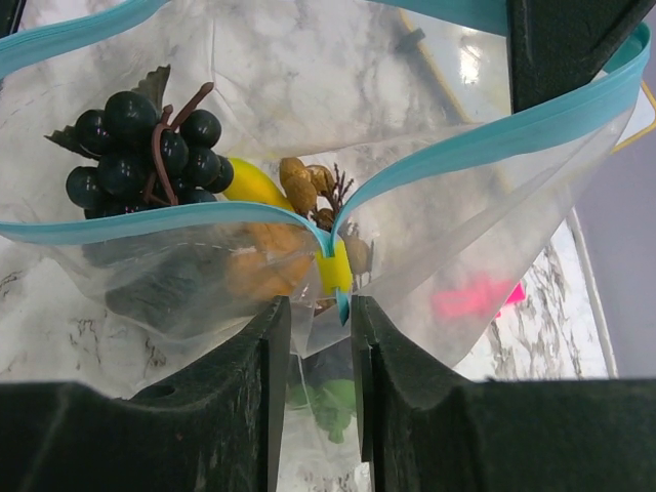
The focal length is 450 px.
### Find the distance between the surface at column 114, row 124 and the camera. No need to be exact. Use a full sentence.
The distance between the camera and the surface at column 114, row 124 comes out to 16 cm.

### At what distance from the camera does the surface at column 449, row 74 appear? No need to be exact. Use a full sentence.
The camera is separated from the surface at column 449, row 74 by 54 cm.

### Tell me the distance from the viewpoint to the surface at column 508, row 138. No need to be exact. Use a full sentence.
Seen from the camera, the surface at column 508, row 138 lies at a depth of 11 cm.

